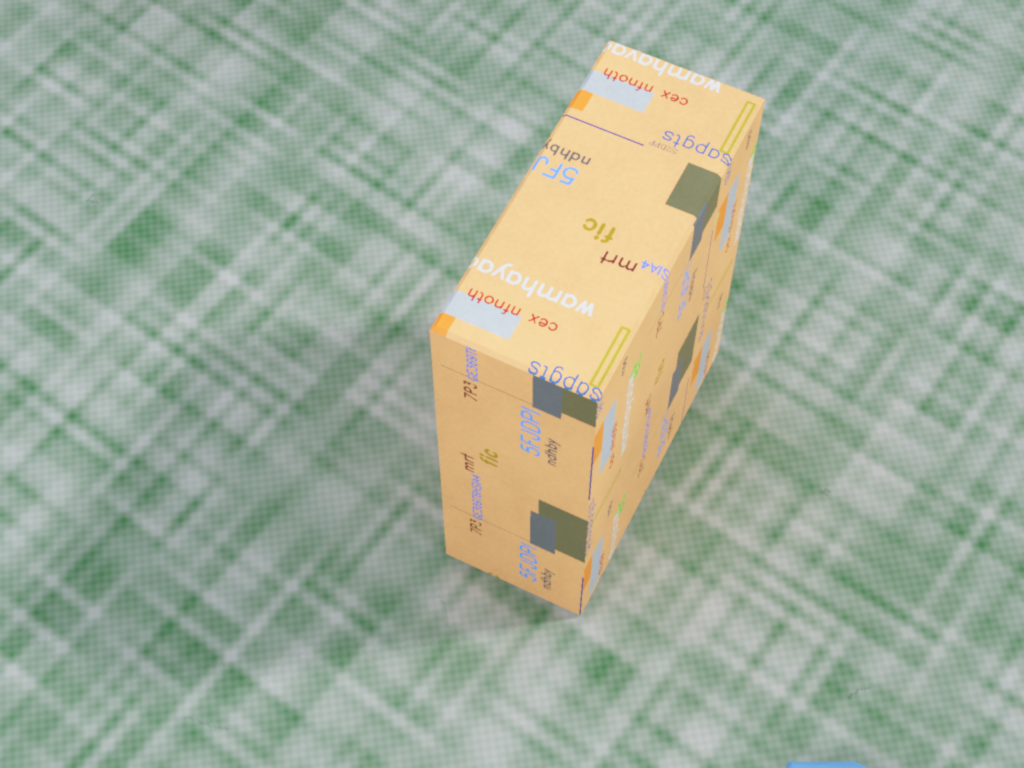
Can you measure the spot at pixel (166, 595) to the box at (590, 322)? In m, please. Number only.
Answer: 0.123
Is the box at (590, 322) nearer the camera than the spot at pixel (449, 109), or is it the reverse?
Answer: box at (590, 322)
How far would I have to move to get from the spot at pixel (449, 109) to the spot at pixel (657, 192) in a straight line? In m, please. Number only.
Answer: 0.133
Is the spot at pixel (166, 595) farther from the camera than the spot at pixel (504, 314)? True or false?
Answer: true
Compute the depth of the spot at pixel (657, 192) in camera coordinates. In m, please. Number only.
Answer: 0.315
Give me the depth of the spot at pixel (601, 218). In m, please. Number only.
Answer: 0.312
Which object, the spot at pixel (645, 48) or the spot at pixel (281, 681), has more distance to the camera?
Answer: spot at pixel (645, 48)
